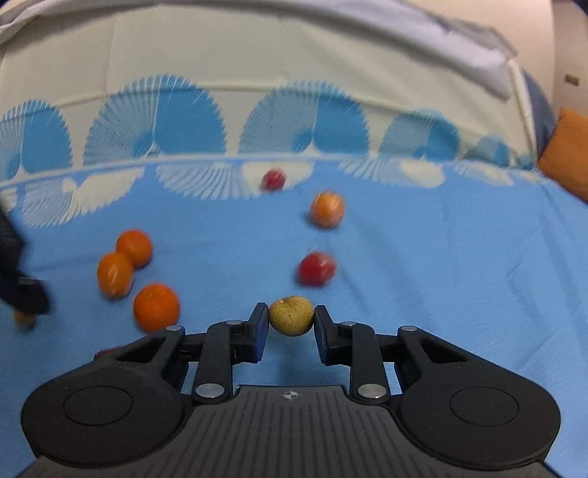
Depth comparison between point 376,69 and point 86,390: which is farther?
Point 376,69
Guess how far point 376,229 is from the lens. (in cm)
30.4 cm
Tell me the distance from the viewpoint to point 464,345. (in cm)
16.7 cm
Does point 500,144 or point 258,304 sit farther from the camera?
Point 500,144
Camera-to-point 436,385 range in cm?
5.5 cm
